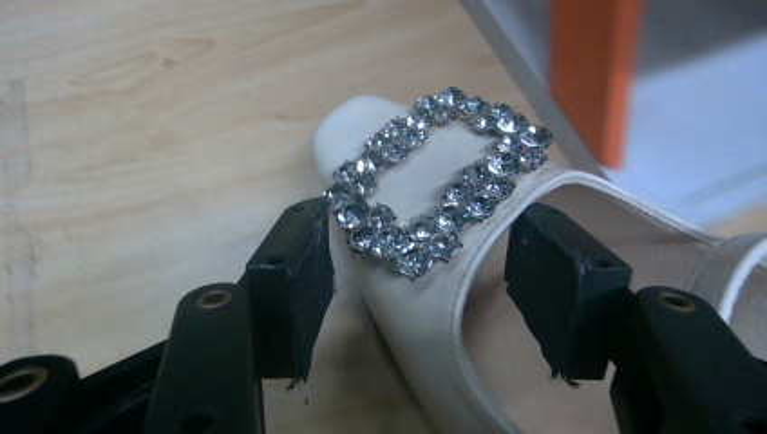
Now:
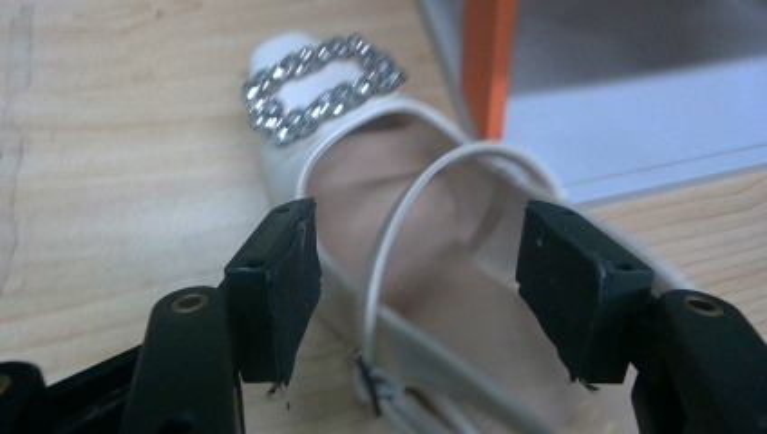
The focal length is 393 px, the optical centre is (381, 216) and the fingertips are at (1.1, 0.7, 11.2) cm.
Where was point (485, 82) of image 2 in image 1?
[598, 84]
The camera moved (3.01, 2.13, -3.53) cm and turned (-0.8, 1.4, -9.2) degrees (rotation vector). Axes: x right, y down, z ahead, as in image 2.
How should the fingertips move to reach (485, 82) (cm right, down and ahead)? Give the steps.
Same point in image 1: (598, 84)
Lens distortion: small
Corrected for the turn = (598, 84) rotated by (0.8, -1.4, 9.2) degrees = (605, 115)
Parallax in x = 605 - 485 = 120 px
Pixels from centre = 605 - 381 = 224 px
Depth = (focal length * move right - pixels from centre * move ahead) / parallax = (393 * 3.01 - 224 * (-3.53)) / 120 = (1182.93 - (-790.72)) / 120 = 1973.65 / 120 = 16.4 cm
Right of the camera = (x - centre x) * depth / focal length = (485 - 381) * 16.4 / 393 = 4.3 cm
Down from the camera = (y - centre y) * depth / focal length = (82 - 216) * 16.4 / 393 = -5.6 cm
From the fingertips = (right, down, depth) - fingertips = (4.3, -5.6, 16.4) - (1.1, 0.7, 11.2) = (3.2, -6.3, 5.2) cm
Is that point where the fingertips would close? no
